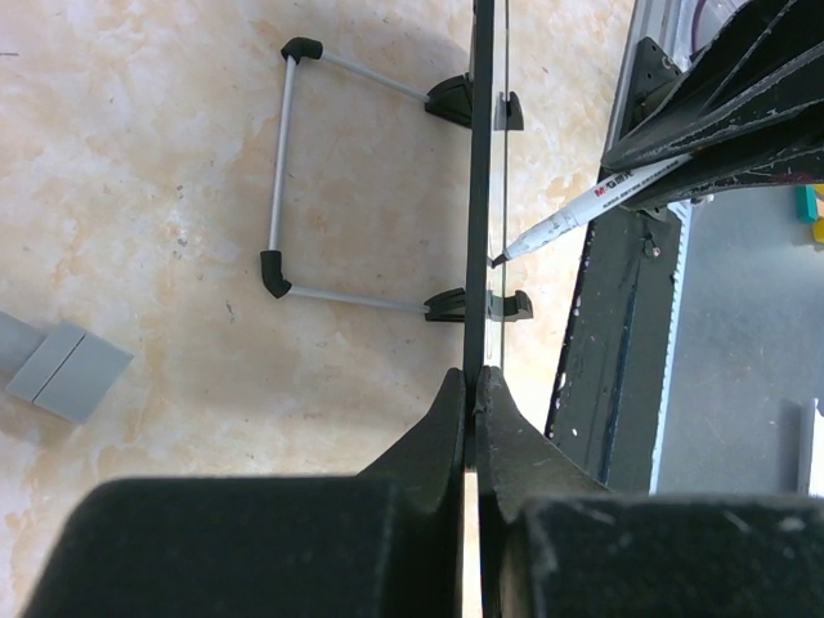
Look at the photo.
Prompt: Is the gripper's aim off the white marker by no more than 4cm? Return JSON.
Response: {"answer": false}

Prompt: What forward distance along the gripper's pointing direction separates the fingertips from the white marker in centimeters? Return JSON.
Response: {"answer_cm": 7.9}

